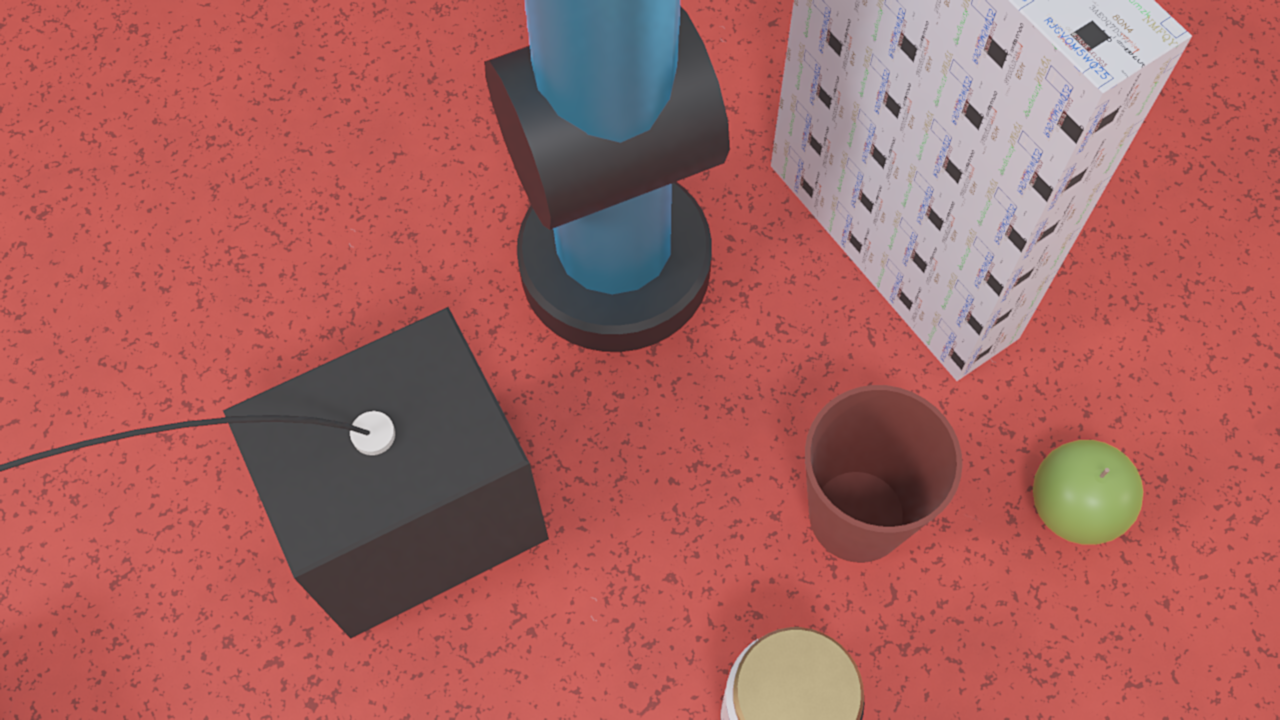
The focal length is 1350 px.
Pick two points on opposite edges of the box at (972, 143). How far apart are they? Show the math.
Physical size ≈ 20.3 cm
Opposite edges: (789, 38), (1091, 211)
Size in the image = √((1091 − 789)² + (211 − 38)²) = 348 px
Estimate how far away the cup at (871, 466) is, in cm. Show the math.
Physical size ≈ 9.3 cm
Opposite edges: (809, 516), (941, 413)
Size in the image = √((941 − 809)² + (516 − 413)²) = 167 px
Depth = focal length × physical size / size in the image = 1350 × 9.3 / 167 = 75.2 cm
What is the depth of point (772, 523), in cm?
81.6
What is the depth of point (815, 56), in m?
0.776
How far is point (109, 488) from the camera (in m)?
0.830
